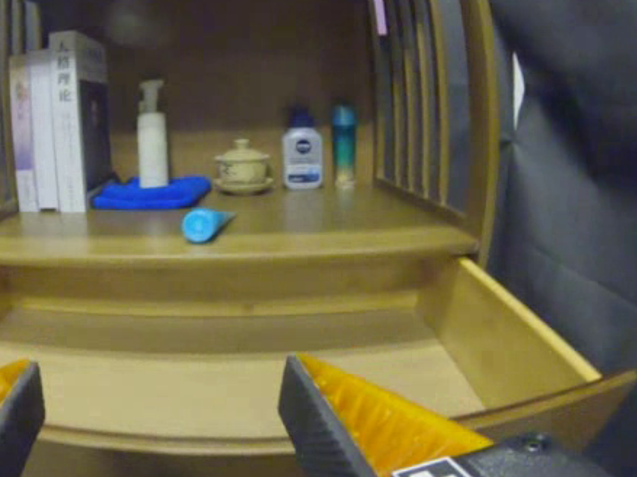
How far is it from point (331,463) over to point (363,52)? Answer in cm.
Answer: 75.8 centimetres
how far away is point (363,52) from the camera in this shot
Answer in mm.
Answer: 736 millimetres
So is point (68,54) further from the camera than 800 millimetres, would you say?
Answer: no
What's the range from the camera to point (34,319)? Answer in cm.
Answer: 45.6 centimetres
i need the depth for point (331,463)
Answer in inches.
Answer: 4.3 inches
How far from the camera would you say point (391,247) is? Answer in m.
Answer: 0.446 metres
